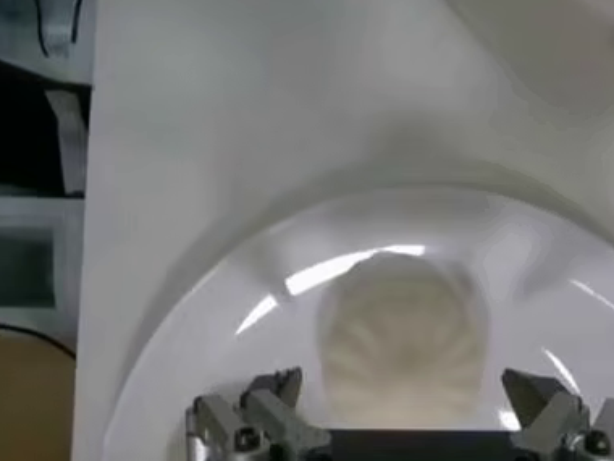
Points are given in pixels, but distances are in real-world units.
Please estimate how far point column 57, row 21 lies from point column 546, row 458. 102.1 cm.
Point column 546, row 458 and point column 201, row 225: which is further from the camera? Point column 201, row 225.
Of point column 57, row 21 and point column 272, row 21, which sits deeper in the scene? Point column 57, row 21.
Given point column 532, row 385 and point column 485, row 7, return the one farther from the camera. Point column 485, row 7.
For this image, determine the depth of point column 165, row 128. 30.7 cm.
